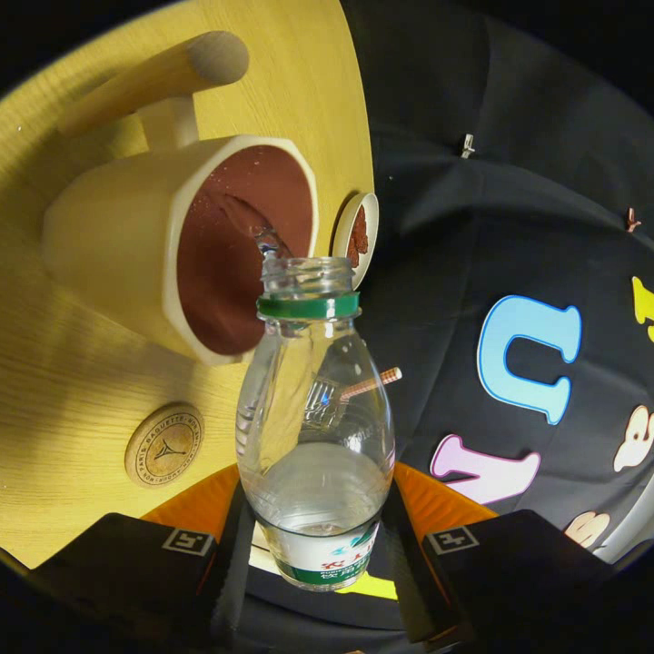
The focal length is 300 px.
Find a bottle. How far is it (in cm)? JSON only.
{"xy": [314, 428], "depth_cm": 8.8}
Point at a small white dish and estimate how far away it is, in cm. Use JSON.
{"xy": [362, 201], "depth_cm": 46.3}
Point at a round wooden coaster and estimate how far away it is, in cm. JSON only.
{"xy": [164, 441], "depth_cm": 19.8}
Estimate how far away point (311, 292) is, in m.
0.084
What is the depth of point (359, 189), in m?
0.509
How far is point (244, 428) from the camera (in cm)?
9.5
